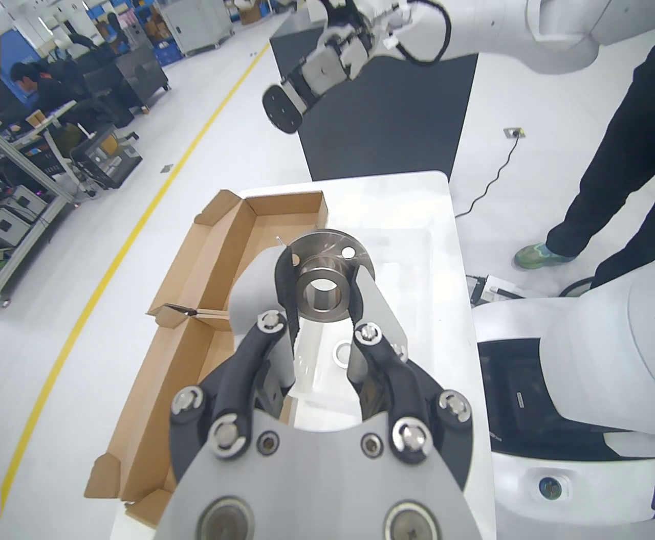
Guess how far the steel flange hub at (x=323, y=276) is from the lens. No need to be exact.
13cm
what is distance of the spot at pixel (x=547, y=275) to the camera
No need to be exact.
109cm
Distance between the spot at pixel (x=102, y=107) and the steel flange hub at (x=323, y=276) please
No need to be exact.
376cm
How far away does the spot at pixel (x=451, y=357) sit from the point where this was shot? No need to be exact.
39cm
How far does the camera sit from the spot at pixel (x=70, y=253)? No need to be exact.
200cm
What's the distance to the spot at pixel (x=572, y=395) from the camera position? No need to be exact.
31cm
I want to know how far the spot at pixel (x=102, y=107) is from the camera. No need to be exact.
244cm
